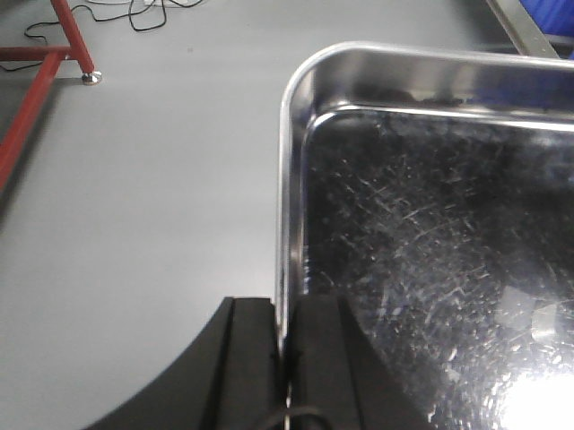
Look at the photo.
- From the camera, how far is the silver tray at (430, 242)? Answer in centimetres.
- About 19.9 centimetres
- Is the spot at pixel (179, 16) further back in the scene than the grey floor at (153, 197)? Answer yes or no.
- Yes
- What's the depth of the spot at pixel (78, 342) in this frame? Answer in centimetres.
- About 96.5 centimetres
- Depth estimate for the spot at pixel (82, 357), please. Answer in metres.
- About 0.991 metres
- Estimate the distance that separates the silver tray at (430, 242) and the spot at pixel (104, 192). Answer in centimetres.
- About 99.0 centimetres
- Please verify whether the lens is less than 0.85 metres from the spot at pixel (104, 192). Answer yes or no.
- No
